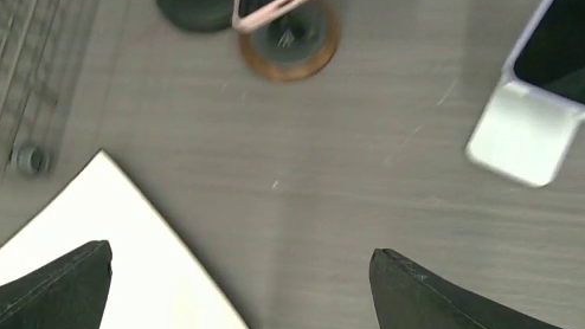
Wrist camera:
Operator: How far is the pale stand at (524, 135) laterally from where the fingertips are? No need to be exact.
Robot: 22 cm right
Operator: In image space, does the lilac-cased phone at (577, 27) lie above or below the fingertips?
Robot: Above
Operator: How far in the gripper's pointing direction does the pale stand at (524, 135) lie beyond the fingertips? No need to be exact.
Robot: 19 cm
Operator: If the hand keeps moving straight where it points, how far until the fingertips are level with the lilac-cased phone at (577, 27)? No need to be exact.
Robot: 18 cm
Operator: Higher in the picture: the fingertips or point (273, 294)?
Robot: The fingertips
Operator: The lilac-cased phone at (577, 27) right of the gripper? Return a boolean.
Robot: True
